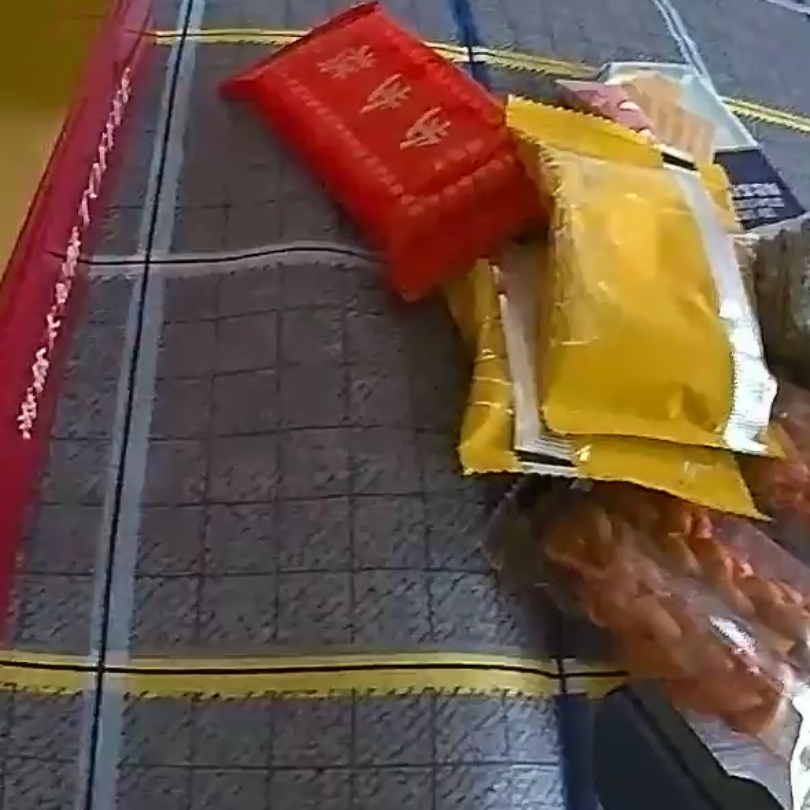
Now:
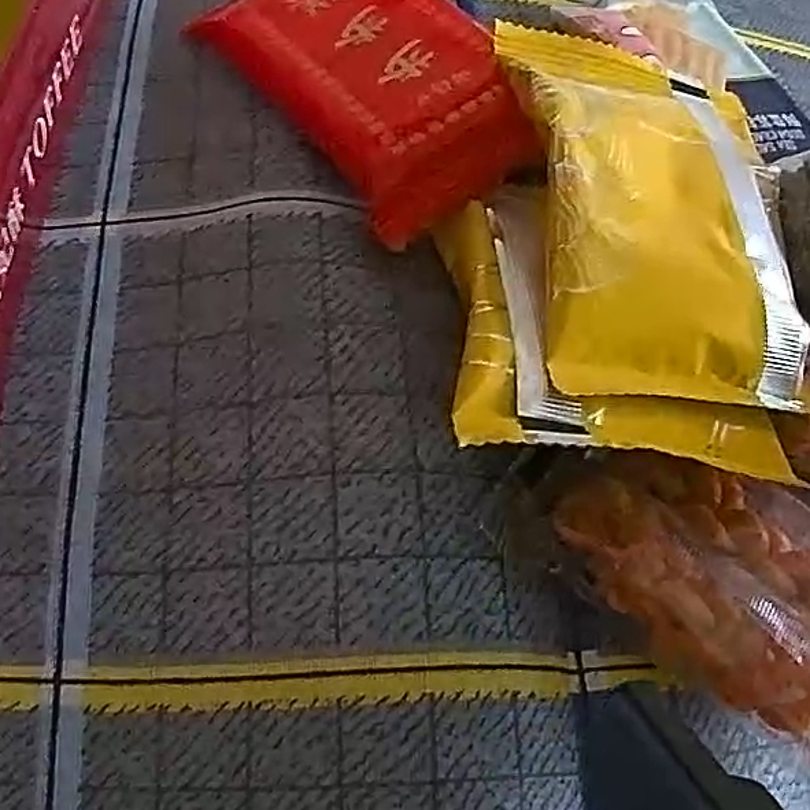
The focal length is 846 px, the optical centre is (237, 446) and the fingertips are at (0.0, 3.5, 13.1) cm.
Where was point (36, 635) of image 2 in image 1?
[82, 628]
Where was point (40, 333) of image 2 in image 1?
[88, 359]
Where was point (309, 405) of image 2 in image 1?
[330, 435]
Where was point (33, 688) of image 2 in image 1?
[78, 675]
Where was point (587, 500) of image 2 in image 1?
[573, 526]
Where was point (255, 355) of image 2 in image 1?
[283, 389]
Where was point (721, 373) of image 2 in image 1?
[693, 418]
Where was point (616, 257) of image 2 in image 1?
[604, 315]
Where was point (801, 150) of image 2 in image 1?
[778, 218]
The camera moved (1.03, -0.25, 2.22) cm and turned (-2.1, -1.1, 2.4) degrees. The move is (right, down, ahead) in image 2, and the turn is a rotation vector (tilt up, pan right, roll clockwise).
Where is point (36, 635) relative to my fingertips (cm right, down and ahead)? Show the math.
Match in image 1: (82, 628)
Lens distortion: small
Corrected for the turn = (82, 628) rotated by (2.1, 1.1, -2.4) degrees = (107, 601)
Disparity in x = 107 - 36 = 71 px
Pixels from centre = 107 - 237 = -130 px
Depth = (focal length · move right - pixels from centre · move ahead) / disparity = (846 · 1.03 - (-130) · 2.22) / 71 = (871.38 - (-288.6)) / 71 = 1159.98 / 71 = 16.3 cm
Right of the camera ≈ -4.0 cm
Down from the camera ≈ 3.8 cm
Offset = (right, down, depth) - fingertips = (-4.0, 3.8, 16.3) - (0.0, 3.5, 13.1) = (-4.0, 0.3, 3.2) cm
Would the fingertips close on that exact spot? no
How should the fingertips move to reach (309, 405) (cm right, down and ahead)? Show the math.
Match in image 1: (330, 435)
Lens distortion: small
Corrected for the turn = (330, 435) rotated by (2.1, 1.1, -2.4) degrees = (345, 400)
Disparity in x = 345 - 309 = 36 px
Pixels from centre = 345 - 237 = 108 px
Depth = (focal length · move right - pixels from centre · move ahead) / disparity = (846 · 1.03 - 108 · 2.22) / 36 = (871.38 - 239.76) / 36 = 631.62 / 36 = 17.5 cm
Right of the camera = (x - centre x) · depth / focal length = (309 - 237) · 17.5 / 846 = 1.5 cm
Down from the camera = (y - centre y) · depth / focal length = (405 - 446) · 17.5 / 846 = -0.8 cm
Offset = (right, down, depth) - fingertips = (1.5, -0.8, 17.5) - (0.0, 3.5, 13.1) = (1.5, -4.3, 4.4) cm
Would the fingertips close on that exact spot? no
